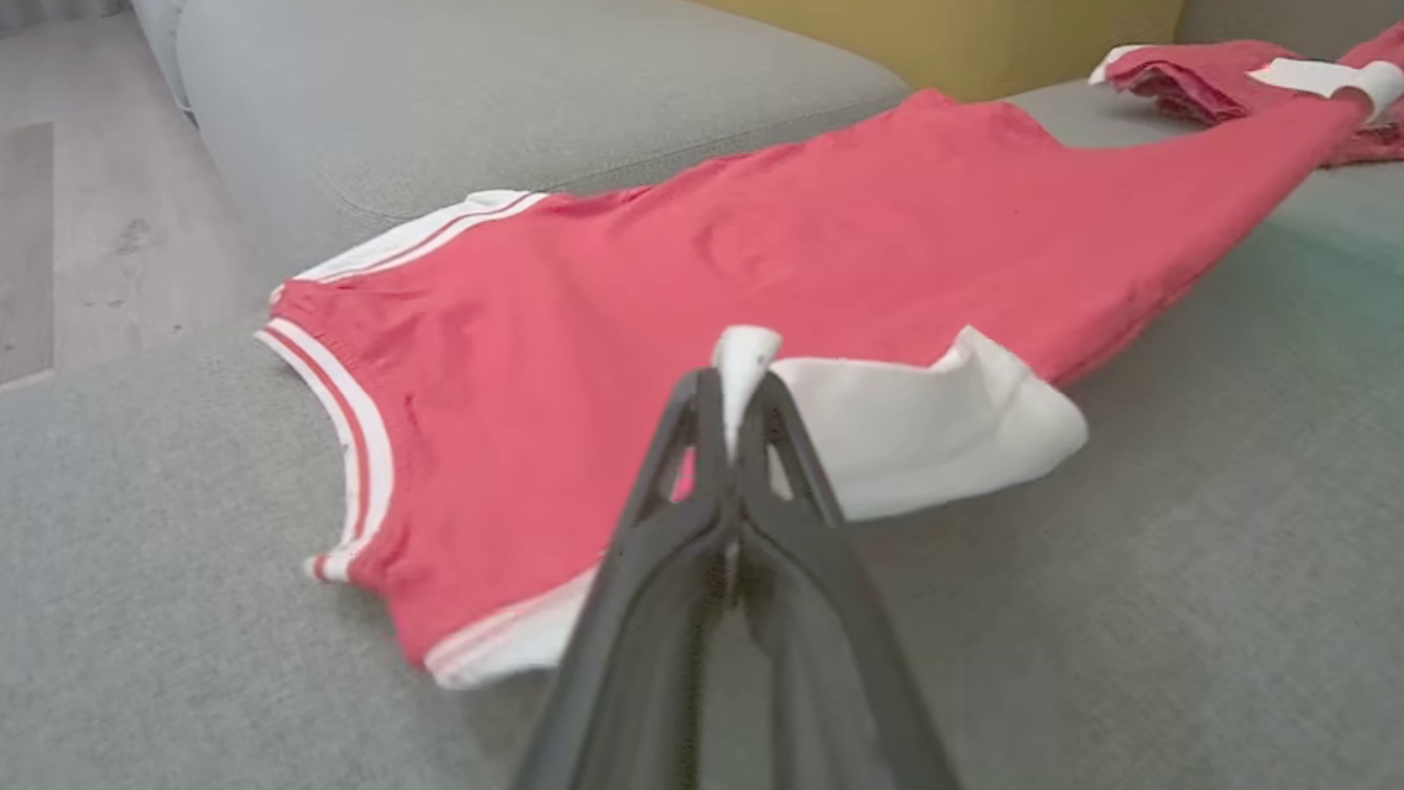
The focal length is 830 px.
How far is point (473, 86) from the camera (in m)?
0.68
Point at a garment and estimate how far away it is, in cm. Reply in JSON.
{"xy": [922, 237], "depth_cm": 36.0}
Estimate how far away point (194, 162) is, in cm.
155.5
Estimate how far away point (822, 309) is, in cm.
31.8
